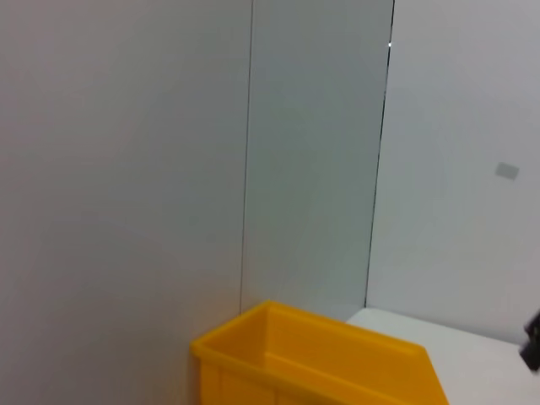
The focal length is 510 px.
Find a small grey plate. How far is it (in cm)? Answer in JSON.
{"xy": [507, 171], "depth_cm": 78.5}
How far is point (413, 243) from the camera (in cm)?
86.9
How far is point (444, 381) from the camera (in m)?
0.687
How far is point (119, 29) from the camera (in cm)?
36.0
